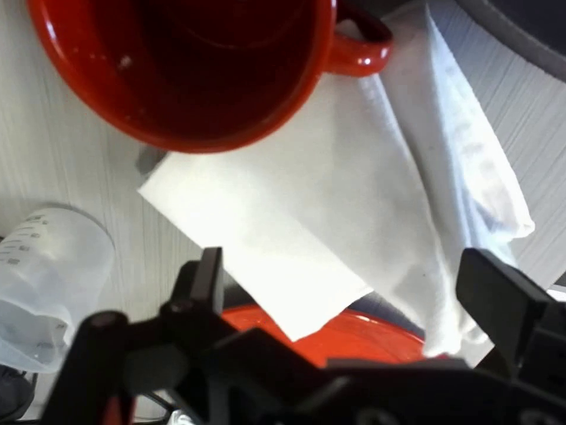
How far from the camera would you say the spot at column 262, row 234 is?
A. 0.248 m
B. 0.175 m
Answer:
A
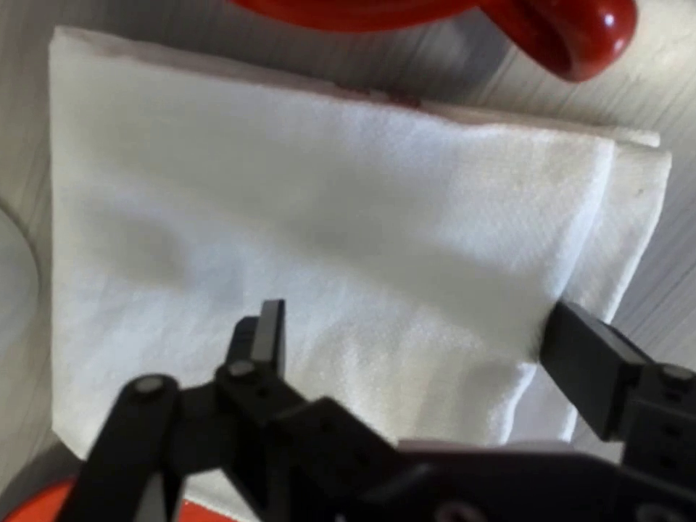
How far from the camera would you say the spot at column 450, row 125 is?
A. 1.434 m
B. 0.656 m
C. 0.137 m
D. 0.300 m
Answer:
C
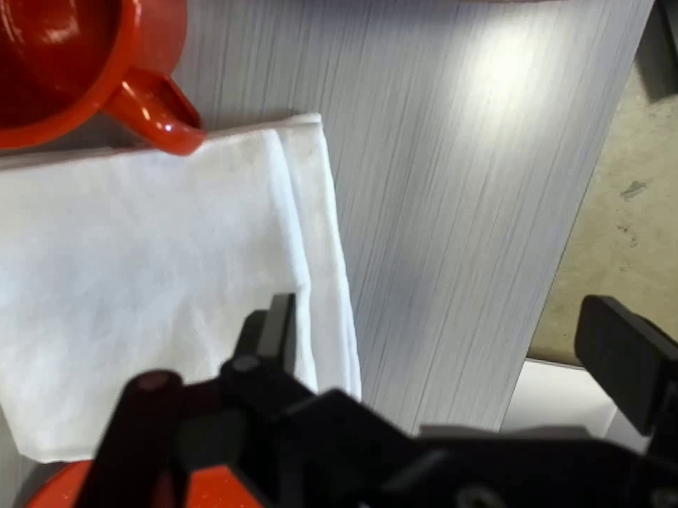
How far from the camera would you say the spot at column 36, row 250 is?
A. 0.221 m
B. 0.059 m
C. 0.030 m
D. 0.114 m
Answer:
A
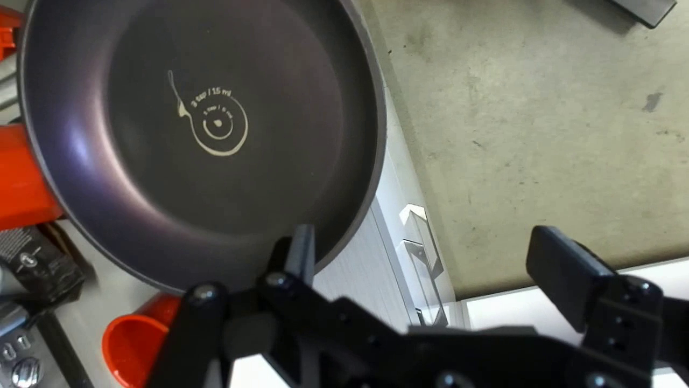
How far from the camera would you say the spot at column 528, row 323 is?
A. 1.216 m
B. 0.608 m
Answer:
A
